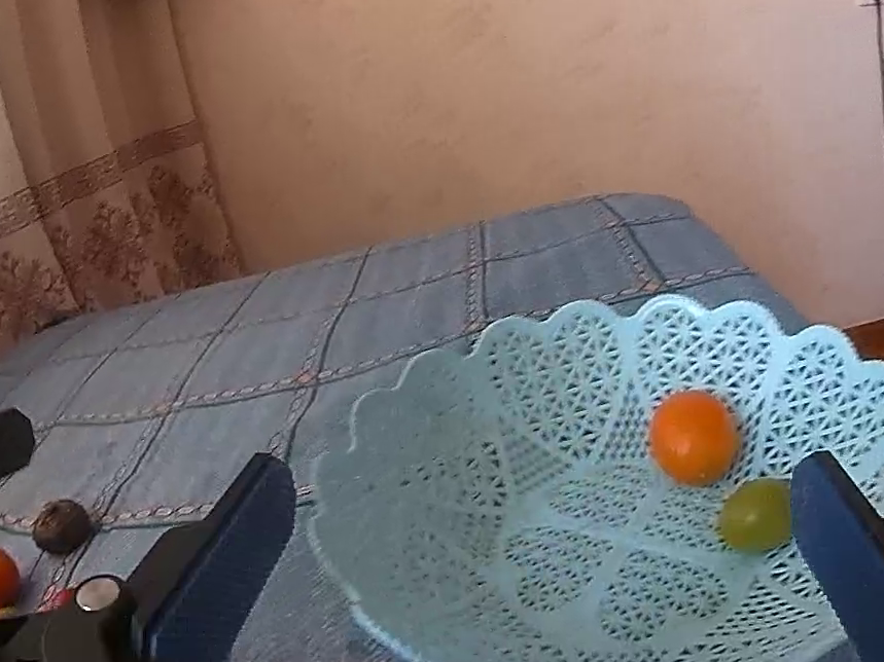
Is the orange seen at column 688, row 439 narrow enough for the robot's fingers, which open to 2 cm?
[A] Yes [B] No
B
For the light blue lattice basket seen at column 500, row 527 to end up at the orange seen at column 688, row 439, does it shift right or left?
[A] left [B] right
B
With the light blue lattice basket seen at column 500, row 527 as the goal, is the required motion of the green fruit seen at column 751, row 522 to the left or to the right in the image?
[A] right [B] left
B
